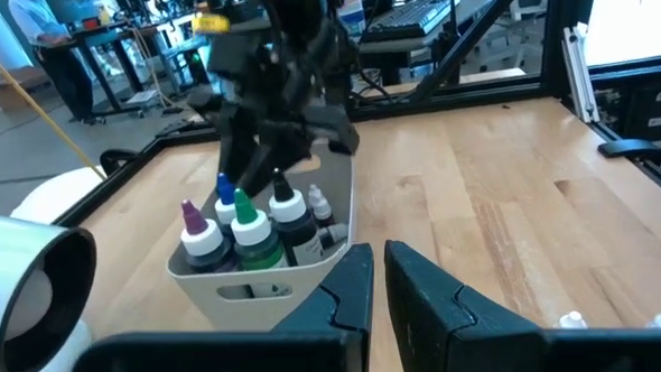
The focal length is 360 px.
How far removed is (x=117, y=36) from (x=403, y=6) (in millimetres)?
3895

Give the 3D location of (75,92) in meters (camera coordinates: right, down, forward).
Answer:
(-2.654, -0.975, 3.836)

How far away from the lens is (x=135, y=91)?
4.527m

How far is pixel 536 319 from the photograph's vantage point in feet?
0.876

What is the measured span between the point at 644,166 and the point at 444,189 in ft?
0.743

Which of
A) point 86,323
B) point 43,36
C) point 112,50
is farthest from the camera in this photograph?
point 112,50

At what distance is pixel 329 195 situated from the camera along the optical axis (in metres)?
0.398

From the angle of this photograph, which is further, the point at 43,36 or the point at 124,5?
the point at 124,5

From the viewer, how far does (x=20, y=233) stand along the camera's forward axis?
25.6cm

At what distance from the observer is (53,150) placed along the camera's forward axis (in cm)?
365.9

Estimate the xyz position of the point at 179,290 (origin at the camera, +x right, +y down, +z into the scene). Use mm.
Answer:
(-154, 108, 375)

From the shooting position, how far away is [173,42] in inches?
176.65

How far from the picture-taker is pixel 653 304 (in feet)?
0.846

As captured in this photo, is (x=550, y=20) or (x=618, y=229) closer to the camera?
(x=618, y=229)

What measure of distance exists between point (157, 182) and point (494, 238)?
0.523 m

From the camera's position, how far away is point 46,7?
3556mm

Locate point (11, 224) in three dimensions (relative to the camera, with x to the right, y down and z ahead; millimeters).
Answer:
(-226, 27, 262)

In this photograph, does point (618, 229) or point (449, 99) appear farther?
point (449, 99)

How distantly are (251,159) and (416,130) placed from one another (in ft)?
1.060

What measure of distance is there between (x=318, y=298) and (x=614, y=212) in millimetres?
393

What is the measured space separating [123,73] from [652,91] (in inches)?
198.89

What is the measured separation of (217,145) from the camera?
2.317 feet

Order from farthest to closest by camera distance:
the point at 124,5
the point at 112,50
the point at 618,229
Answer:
the point at 112,50
the point at 124,5
the point at 618,229
